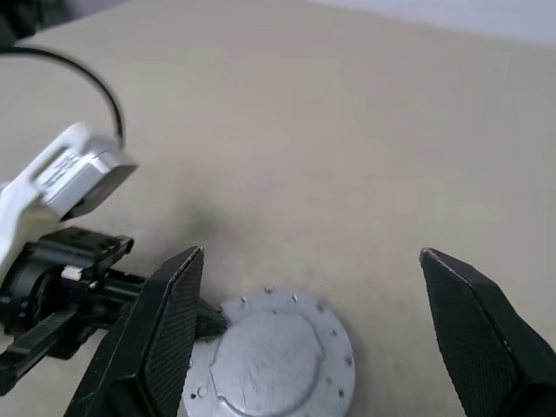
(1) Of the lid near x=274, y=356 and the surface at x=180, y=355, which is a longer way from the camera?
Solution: the lid near x=274, y=356
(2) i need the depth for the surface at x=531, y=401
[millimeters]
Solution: approx. 60 millimeters
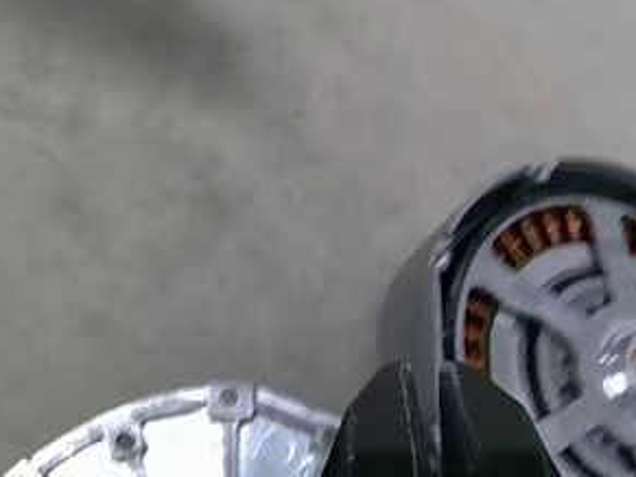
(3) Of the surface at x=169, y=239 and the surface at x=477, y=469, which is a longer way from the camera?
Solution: the surface at x=169, y=239
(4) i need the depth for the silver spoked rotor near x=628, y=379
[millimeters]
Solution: approx. 150 millimeters
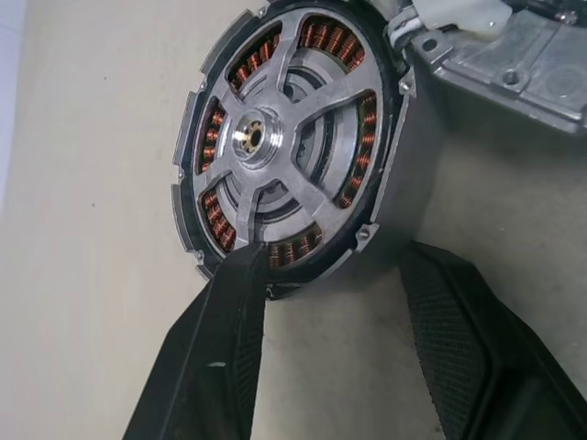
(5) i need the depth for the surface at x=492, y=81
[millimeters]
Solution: approx. 71 millimeters
